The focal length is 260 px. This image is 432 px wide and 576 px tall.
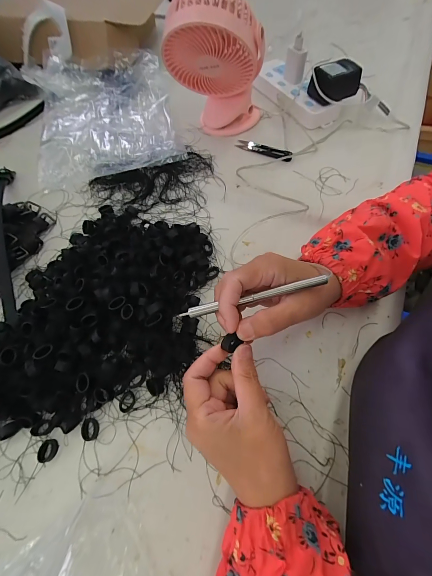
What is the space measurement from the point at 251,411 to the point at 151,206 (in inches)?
12.98

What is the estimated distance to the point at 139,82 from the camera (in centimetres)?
53.0

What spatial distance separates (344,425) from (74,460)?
278 mm

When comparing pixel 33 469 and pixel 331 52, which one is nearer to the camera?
pixel 33 469

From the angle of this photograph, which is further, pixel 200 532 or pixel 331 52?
pixel 331 52

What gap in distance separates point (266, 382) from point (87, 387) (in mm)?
194

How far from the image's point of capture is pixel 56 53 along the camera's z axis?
0.53m

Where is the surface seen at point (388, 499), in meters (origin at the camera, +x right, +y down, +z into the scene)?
(0.111, 0.136, 0.169)

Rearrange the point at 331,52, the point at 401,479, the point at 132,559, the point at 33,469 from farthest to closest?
the point at 331,52 > the point at 33,469 > the point at 132,559 > the point at 401,479

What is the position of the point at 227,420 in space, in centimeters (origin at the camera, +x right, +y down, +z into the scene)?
(0.9, 10.1, 20.2)

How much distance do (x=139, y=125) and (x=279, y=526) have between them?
571 mm

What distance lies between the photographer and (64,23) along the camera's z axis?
0.51m

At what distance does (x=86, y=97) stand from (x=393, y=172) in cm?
57.0

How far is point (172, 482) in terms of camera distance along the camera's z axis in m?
0.26

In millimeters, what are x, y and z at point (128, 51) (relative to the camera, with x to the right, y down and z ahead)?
(-176, -477, 531)

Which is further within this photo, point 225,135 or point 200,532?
point 225,135

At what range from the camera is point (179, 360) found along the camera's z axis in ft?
0.93

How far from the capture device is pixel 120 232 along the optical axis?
1.178ft

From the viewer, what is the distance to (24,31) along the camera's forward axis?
525 mm

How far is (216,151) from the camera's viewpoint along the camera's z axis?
453 mm

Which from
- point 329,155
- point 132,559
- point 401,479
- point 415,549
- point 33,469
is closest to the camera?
point 415,549

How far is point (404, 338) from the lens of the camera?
0.739 ft

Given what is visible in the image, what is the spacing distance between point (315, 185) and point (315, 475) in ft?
1.24
